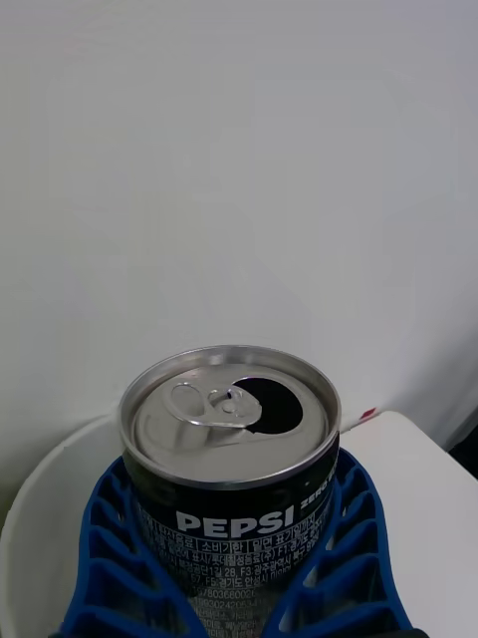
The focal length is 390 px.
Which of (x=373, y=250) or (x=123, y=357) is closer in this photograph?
(x=123, y=357)

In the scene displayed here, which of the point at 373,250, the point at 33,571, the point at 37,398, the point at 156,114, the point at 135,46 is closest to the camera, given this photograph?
the point at 135,46

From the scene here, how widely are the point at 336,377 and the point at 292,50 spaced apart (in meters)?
0.399

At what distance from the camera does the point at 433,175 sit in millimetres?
396

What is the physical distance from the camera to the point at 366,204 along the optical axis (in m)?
0.359

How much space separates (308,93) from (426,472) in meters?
0.632

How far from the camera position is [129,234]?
243 mm

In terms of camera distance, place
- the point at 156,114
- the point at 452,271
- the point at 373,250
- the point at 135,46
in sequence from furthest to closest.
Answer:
the point at 452,271 → the point at 373,250 → the point at 156,114 → the point at 135,46

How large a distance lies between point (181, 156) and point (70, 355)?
0.493 ft

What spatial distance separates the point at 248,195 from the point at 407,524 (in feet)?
1.768

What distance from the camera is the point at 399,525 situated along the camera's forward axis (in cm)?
56.2

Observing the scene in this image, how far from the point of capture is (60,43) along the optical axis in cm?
17.4

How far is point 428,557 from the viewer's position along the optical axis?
0.532 m

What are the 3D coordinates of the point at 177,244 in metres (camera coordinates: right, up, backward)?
(-0.041, 0.052, -0.266)

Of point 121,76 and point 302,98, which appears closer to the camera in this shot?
point 121,76

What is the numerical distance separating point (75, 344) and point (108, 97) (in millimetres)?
152

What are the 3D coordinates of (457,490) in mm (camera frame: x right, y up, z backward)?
(364, -281, -641)

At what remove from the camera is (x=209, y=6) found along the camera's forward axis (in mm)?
200

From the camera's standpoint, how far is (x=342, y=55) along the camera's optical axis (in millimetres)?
260

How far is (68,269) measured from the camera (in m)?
0.232

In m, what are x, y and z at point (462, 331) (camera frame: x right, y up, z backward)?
(0.430, -0.020, -0.743)

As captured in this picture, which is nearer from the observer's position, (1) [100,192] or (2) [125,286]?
(1) [100,192]

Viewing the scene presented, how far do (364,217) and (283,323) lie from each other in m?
0.126
